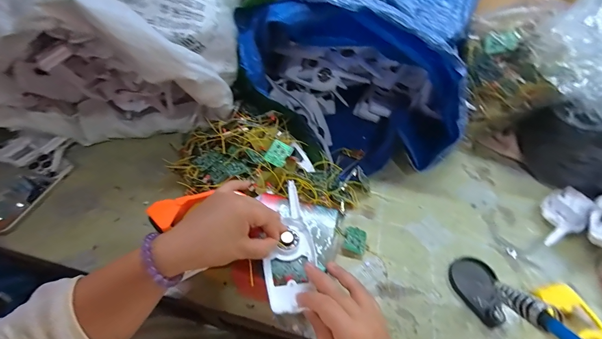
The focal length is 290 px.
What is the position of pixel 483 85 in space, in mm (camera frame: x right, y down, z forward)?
(322, -148, 520)

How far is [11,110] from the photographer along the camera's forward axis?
1.535 feet

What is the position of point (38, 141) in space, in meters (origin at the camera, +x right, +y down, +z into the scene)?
(-0.482, -0.051, 0.540)

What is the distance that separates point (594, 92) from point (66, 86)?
85.6 cm

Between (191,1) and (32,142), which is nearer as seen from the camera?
(191,1)

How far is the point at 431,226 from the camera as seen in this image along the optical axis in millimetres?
493

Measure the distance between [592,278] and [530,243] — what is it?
87mm

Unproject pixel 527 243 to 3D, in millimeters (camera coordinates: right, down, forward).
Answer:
(366, 120, 476)

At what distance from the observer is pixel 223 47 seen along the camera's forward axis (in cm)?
49.0

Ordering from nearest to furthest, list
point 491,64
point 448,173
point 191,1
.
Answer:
point 191,1 < point 491,64 < point 448,173

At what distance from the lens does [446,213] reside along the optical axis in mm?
511

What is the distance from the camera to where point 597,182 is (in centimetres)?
51.2

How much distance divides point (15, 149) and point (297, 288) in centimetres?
57.3

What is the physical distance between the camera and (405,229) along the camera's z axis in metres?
0.49

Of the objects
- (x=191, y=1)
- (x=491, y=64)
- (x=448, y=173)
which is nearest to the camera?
(x=191, y=1)

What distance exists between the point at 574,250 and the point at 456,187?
189 mm

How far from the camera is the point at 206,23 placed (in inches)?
17.32

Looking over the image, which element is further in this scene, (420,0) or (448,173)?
(448,173)

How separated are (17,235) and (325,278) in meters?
0.49

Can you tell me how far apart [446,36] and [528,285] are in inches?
16.38

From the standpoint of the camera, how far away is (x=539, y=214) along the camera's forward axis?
1.653ft

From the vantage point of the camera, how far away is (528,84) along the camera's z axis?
48.1cm
